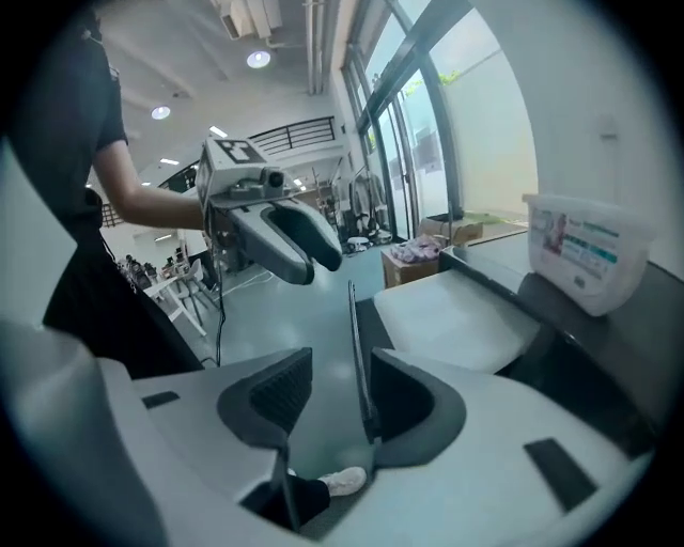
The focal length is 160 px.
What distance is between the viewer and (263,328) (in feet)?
4.779

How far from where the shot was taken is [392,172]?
235.0 cm

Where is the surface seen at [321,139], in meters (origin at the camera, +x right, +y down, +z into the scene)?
(-0.524, -3.482, 3.550)

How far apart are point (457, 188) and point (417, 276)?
3.415 feet

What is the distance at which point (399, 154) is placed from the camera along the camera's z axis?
194.4cm

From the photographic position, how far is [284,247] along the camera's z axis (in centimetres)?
12.7

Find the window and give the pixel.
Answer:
(470, 118)

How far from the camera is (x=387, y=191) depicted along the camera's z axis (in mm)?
2638

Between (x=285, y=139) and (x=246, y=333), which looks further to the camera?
(x=285, y=139)

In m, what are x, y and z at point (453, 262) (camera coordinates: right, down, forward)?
(0.192, -0.014, 0.241)

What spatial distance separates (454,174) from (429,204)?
58.2cm

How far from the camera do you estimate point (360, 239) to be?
9.770 ft

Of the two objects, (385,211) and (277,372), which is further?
(385,211)

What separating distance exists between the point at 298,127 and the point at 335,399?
5.265m

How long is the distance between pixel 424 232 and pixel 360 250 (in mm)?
1583

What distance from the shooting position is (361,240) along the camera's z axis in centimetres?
296.0

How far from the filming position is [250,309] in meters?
1.791

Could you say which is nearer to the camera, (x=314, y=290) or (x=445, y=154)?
(x=445, y=154)
